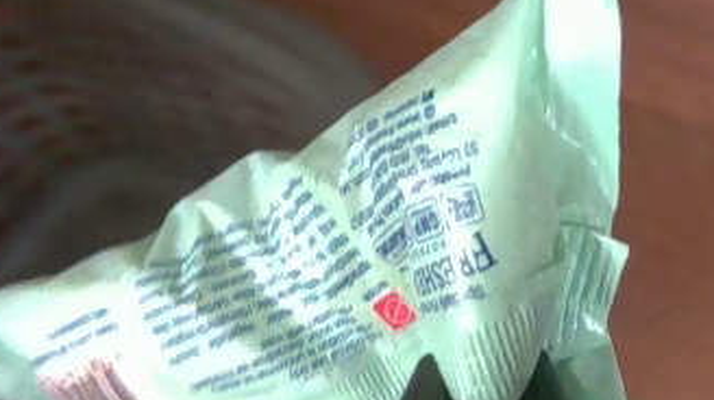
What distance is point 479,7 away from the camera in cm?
57.4

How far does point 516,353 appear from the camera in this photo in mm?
86

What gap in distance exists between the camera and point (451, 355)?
89 mm

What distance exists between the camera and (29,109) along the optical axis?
455 millimetres

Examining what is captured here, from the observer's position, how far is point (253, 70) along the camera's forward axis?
265mm

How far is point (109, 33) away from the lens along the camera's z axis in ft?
1.064

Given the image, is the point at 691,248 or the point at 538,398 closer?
the point at 538,398

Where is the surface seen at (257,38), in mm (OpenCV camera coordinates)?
(-33, -56, 252)

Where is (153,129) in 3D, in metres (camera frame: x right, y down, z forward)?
(-0.114, -0.042, 0.433)

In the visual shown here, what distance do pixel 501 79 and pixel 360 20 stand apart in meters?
0.517

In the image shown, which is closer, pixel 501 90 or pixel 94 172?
pixel 501 90

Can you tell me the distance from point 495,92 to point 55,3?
294 mm

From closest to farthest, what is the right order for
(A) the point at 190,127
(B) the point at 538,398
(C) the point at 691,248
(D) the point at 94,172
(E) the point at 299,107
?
(B) the point at 538,398 → (E) the point at 299,107 → (A) the point at 190,127 → (C) the point at 691,248 → (D) the point at 94,172

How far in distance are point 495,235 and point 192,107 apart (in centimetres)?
28.3

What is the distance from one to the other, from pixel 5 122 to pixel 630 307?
413mm

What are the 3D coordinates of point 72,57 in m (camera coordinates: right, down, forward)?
(-0.142, -0.074, 0.389)

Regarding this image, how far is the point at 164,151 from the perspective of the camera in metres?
0.468

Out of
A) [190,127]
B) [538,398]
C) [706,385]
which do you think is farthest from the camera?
[706,385]

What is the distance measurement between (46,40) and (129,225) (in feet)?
0.518

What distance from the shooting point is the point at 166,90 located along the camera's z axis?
352mm

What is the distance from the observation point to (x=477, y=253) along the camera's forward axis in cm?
8.6

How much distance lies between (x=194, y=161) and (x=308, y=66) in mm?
220
